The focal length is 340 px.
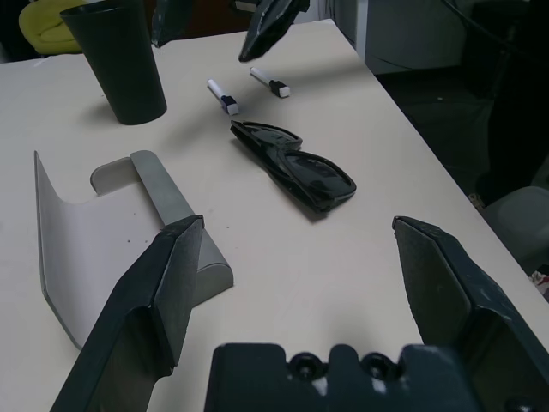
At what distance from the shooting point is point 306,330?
171mm

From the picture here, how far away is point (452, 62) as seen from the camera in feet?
6.50

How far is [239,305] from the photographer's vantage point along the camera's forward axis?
187 millimetres

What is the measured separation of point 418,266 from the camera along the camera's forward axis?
9.9cm

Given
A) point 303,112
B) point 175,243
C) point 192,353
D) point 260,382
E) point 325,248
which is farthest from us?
point 303,112

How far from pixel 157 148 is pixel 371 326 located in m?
0.27

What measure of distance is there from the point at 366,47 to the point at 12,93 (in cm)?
185.8

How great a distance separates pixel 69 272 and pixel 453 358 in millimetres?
213

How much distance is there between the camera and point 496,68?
1.70 metres

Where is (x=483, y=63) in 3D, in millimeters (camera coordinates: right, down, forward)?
(1119, -776, 1787)

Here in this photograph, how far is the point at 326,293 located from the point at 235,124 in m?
0.19

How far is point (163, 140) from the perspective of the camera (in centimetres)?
35.1

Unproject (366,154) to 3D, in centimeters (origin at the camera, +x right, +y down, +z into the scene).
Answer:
(7.8, -4.5, 28.6)

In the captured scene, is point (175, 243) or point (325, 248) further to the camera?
point (325, 248)

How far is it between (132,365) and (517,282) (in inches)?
7.44

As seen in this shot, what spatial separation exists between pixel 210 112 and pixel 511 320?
370 mm

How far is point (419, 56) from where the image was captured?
196.8 cm

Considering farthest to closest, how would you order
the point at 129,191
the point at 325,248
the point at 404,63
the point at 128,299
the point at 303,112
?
the point at 404,63 > the point at 303,112 > the point at 129,191 > the point at 325,248 > the point at 128,299

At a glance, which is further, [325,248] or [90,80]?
[90,80]

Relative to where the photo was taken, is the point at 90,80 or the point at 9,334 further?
the point at 90,80

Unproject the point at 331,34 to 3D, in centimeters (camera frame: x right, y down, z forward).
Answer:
(10.0, -30.3, 58.7)

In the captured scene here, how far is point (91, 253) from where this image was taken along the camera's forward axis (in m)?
0.23

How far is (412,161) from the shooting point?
0.889ft
